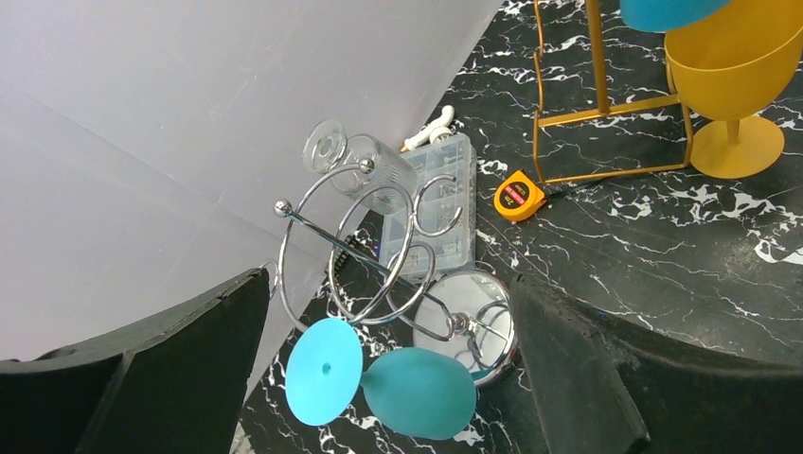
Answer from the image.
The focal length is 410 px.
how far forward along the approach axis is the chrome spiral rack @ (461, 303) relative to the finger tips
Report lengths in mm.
175 millimetres.

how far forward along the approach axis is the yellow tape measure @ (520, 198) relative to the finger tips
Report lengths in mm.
281 millimetres.

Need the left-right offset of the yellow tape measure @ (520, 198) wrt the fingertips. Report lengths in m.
Right 0.162 metres.

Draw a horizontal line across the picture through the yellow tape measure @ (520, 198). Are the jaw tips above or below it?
Below.

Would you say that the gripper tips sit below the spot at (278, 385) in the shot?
No.

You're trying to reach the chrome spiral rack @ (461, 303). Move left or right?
Right.

